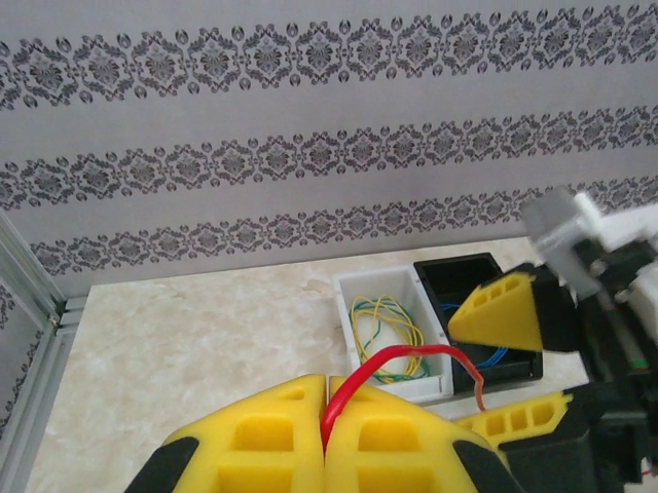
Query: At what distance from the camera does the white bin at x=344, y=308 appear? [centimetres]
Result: 52.9
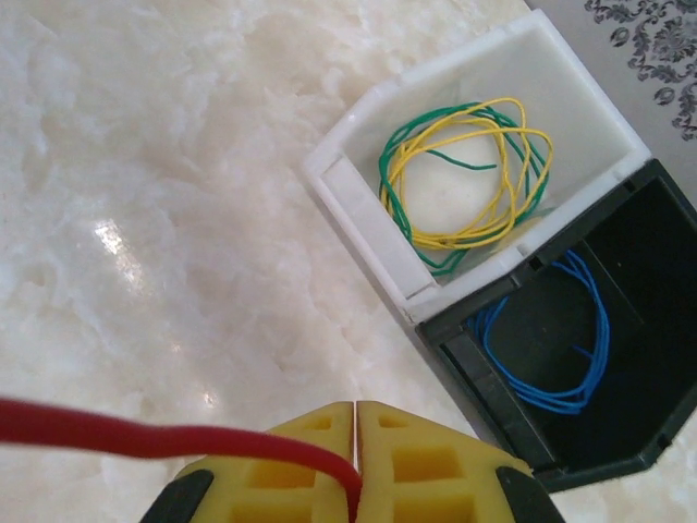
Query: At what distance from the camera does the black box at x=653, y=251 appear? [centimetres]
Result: 29.1
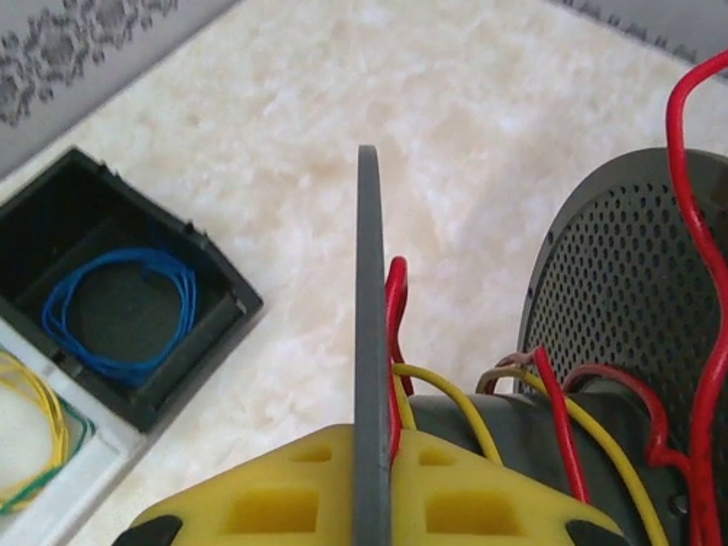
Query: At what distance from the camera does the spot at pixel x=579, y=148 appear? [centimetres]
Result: 52.6
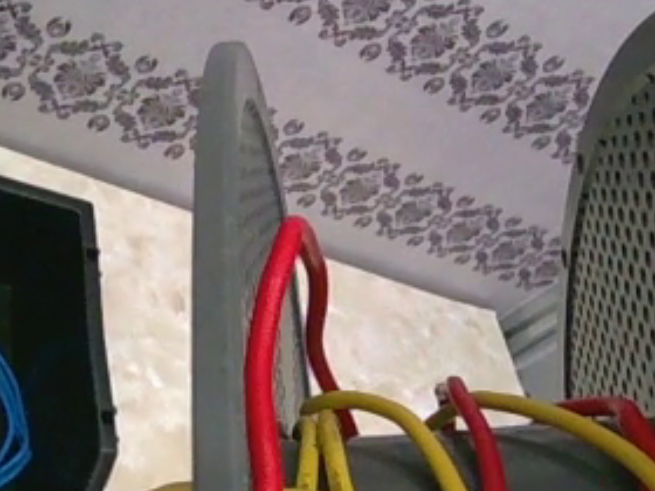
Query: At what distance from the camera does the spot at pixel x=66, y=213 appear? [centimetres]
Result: 46.4
